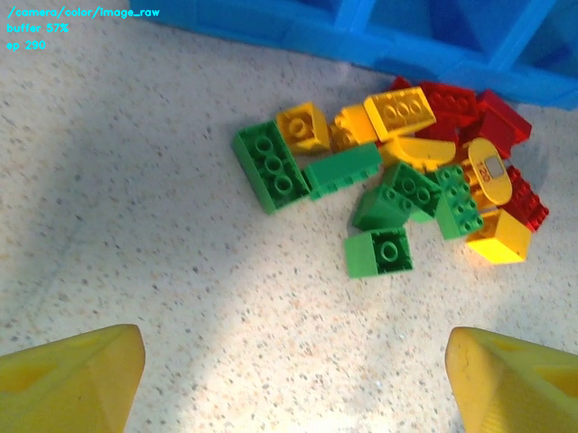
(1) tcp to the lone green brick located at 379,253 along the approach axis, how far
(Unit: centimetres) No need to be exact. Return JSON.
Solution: {"result_cm": 14}
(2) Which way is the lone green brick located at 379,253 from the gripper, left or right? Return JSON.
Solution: {"result": "right"}
